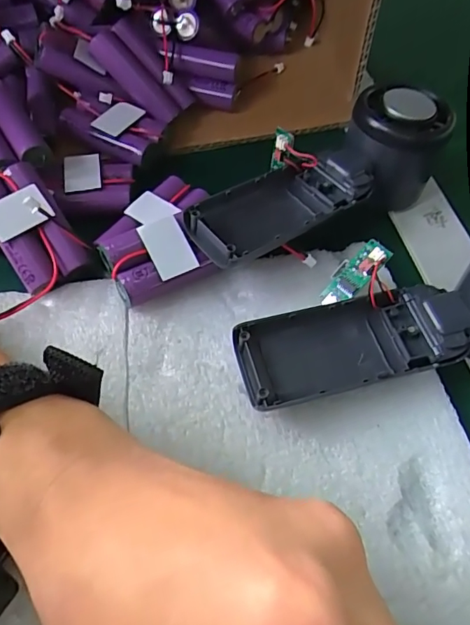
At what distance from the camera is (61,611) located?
118 mm

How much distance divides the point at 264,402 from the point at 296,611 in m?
0.11

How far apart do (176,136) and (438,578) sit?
27.8 cm

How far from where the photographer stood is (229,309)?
251 mm

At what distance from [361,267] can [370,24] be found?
0.16 metres

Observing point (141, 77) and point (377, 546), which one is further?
point (141, 77)

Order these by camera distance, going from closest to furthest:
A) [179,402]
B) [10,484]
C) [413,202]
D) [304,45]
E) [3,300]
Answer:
1. [10,484]
2. [179,402]
3. [3,300]
4. [413,202]
5. [304,45]

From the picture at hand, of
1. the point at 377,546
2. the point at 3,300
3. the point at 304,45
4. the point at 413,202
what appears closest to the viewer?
the point at 377,546

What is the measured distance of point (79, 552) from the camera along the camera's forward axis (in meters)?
0.12

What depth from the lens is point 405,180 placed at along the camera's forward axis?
11.44 inches

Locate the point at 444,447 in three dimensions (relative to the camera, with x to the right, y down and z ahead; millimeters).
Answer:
(91, 59, 213)

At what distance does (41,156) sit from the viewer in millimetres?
271

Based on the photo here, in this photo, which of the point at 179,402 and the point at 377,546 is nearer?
the point at 377,546

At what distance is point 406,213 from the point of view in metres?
0.31

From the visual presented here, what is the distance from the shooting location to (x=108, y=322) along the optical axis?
0.24m

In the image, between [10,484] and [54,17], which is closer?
[10,484]

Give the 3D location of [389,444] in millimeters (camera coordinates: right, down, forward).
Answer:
(68, 58, 214)

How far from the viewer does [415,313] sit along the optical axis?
0.23 m

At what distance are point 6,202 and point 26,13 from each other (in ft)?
0.54

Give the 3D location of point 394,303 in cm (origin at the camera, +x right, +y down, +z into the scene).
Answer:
(7.8, -0.4, 24.0)

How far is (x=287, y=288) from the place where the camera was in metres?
0.26

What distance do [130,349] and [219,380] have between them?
0.151ft
